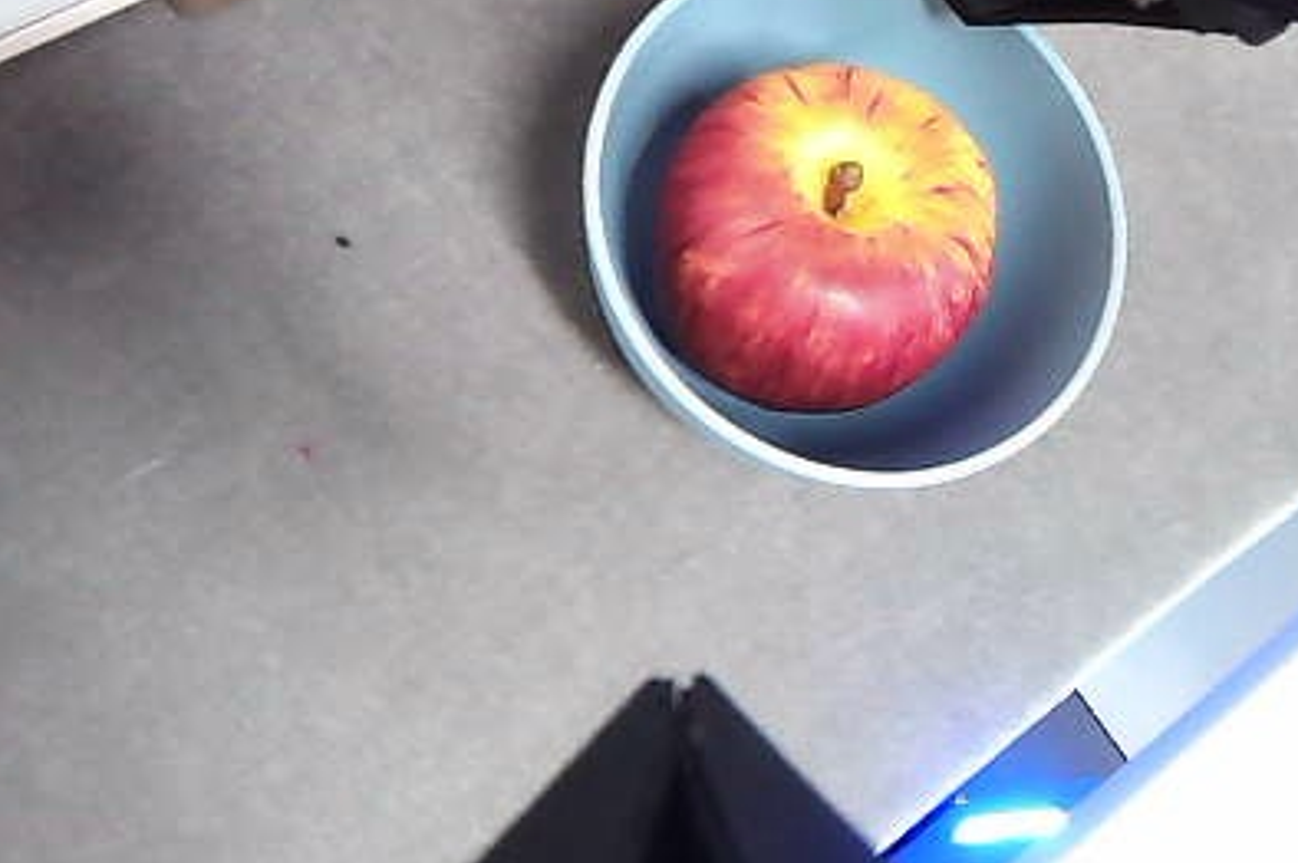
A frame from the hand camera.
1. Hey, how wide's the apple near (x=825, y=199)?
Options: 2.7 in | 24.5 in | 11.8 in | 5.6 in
2.7 in
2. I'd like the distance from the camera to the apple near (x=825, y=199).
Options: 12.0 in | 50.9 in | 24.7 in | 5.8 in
12.0 in
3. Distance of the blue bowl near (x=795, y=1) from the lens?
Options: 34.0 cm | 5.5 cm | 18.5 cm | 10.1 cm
34.0 cm
